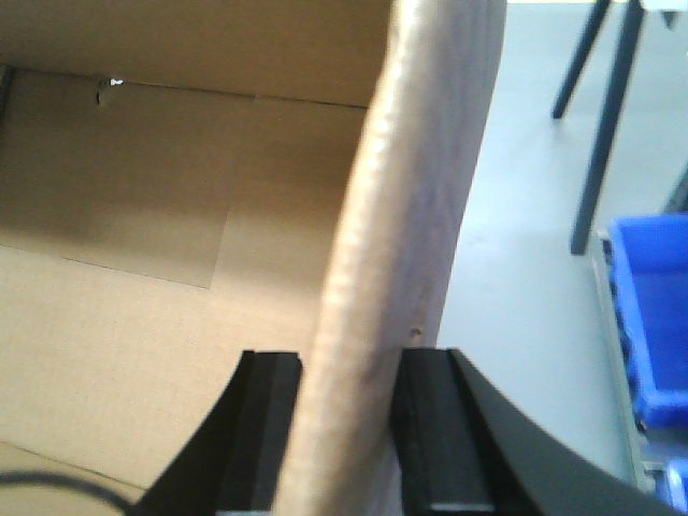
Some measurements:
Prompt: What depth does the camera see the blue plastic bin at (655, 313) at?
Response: The camera is 0.999 metres from the blue plastic bin at (655, 313).

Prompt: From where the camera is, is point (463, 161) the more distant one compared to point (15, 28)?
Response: No.

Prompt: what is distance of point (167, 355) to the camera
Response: It's about 0.334 metres away.

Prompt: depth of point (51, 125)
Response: The depth is 0.387 metres.

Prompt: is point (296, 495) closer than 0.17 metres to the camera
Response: Yes.

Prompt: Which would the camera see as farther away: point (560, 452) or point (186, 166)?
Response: That would be point (186, 166).

